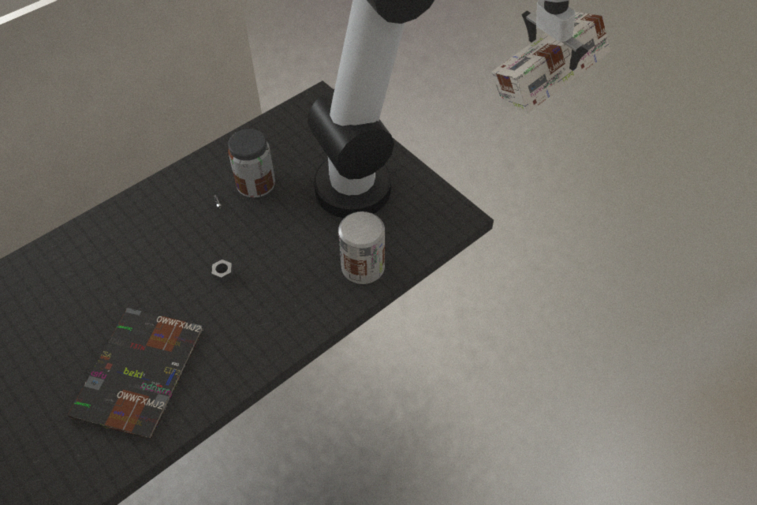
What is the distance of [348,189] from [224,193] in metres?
0.24

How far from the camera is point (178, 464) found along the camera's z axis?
1.78 meters

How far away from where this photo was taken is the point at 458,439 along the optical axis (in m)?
1.81

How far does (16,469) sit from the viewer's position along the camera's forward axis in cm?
104.2

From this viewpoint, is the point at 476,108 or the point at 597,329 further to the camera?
the point at 476,108

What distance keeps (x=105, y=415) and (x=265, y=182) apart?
481 mm

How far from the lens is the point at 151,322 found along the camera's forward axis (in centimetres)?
117.5

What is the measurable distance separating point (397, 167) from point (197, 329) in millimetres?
485

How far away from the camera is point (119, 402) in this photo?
1.09 metres

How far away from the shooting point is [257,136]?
1279 mm

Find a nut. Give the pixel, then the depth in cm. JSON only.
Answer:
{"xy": [220, 267], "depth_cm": 124.2}

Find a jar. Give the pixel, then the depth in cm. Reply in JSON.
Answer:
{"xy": [251, 162], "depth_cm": 126.6}

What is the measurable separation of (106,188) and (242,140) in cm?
62.6

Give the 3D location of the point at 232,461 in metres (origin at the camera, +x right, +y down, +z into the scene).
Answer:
(-0.358, 0.512, 1.782)

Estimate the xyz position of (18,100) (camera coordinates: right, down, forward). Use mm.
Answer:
(-715, -302, 1447)

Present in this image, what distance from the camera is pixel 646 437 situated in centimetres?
181.4

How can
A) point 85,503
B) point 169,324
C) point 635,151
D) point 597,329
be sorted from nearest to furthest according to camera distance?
point 85,503 < point 169,324 < point 597,329 < point 635,151

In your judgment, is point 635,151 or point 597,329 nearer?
point 597,329

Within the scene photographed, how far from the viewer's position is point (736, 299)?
2053mm
